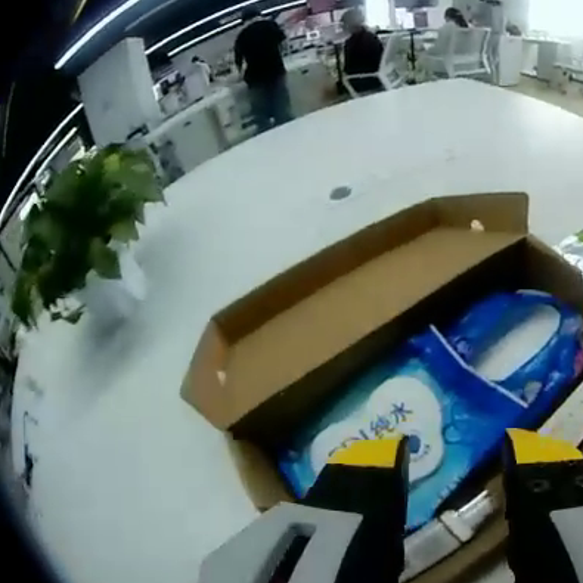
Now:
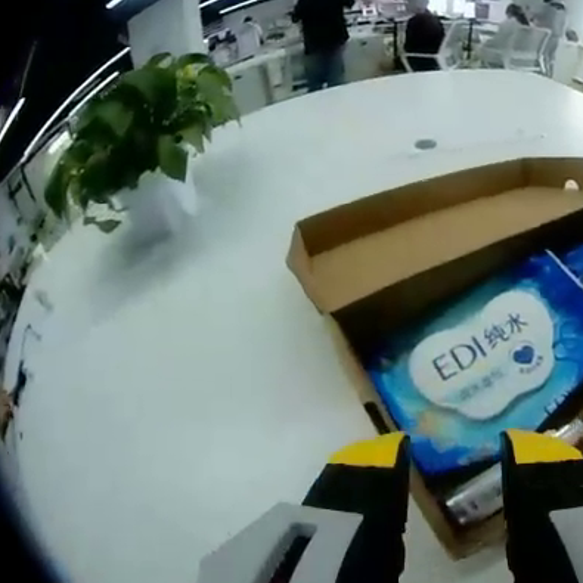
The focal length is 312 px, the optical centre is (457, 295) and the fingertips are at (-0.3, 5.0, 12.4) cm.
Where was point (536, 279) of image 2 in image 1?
[422, 360]
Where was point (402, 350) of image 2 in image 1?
[303, 443]
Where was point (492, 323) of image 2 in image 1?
[377, 415]
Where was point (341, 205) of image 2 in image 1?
[248, 292]
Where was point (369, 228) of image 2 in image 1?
[280, 306]
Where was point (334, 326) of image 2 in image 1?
[232, 441]
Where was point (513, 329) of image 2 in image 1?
[398, 419]
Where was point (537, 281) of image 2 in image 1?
[424, 361]
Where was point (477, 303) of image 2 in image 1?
[363, 393]
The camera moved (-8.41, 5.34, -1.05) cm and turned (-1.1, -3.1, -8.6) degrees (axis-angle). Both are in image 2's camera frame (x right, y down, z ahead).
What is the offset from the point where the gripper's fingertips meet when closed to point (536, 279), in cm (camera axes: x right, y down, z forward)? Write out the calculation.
Same point in image 1: (422, 360)
Lens distortion: small
Corrected for the turn = (422, 360) rotated by (1.1, 3.1, 8.6) degrees = (430, 349)
Shift in x = 430 - 536 = -106 px
Pixels from centre = 430 - 457 = -27 px
Depth = (focal length · move right - pixels from centre · move ahead) / shift = (312 · (-8.41) - (-27) · (-1.05)) / (-106) = (-2623.92 - 28.35) / (-106) = -2652.27 / (-106) = 25.0 cm
Right of the camera ≈ 6.5 cm
Down from the camera ≈ -1.3 cm
From the fingertips = (right, down, depth) - fingertips = (6.5, -1.3, 25.0) - (-0.3, 5.0, 12.4) = (6.8, -6.3, 12.6) cm
Between the fingers? no
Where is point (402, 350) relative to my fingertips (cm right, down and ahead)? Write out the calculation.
Same point in image 1: (303, 443)
Lens distortion: too large to triangulate
Depth by eye ≈ 22.1 cm
Right of the camera = (x - centre x) · depth / focal length = (402 - 457) · 22.1 / 312 = -3.9 cm
Down from the camera = (y - centre y) · depth / focal length = (350 - 295) · 22.1 / 312 = 3.9 cm
From the fingertips = (right, down, depth) - fingertips = (-3.9, 3.9, 22.1) - (-0.3, 5.0, 12.4) = (-3.6, -1.1, 9.7) cm
Between the fingers? no
